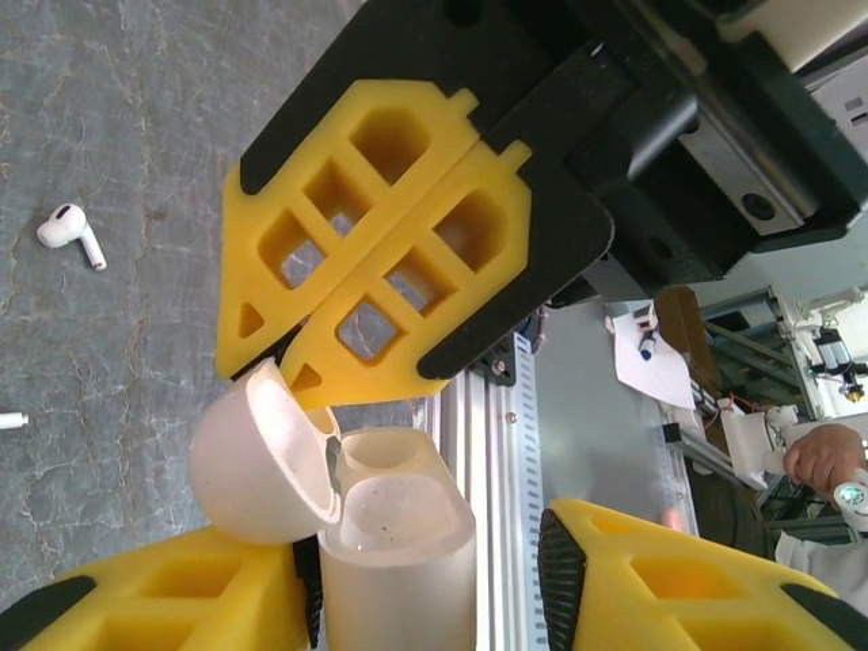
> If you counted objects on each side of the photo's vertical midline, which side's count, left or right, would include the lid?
Left.
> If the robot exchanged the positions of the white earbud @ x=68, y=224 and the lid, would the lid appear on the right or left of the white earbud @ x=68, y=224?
Left.
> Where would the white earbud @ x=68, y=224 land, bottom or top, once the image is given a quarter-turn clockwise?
Top.
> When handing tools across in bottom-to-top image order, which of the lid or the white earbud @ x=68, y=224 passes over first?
The lid.
